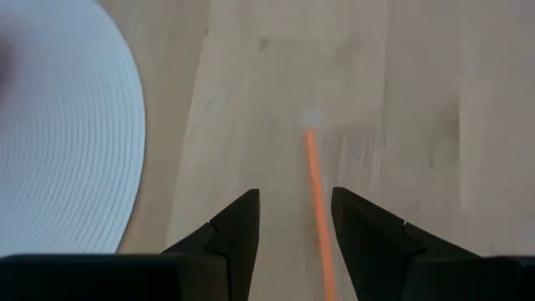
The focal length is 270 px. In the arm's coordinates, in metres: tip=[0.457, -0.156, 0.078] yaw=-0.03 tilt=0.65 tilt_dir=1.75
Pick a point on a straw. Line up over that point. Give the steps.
Straw: at (316, 196)
Where the gripper would land: (300, 209)
Offset right in the picture ≈ 0.011 m
Offset up in the picture ≈ 0.007 m
Picture right, in the arm's axes = (cos(yaw), sin(yaw)) = (cos(-0.03), sin(-0.03)) = (1.000, -0.030)
Picture up, in the arm's axes = (-sin(yaw), cos(yaw)) = (0.030, 1.000)
Move = offset right × picture right + offset up × picture up = 0.011 × (1.000, -0.030) + 0.007 × (0.030, 1.000) = (0.011, 0.007) m
New position = tip + move = (0.457, -0.156) + (0.011, 0.007) = (0.468, -0.149) m
Length of the move = √(0.011² + 0.007²) = 0.013 m
Lined up already (within 0.02 m)? 0.013 < 0.02, so yes
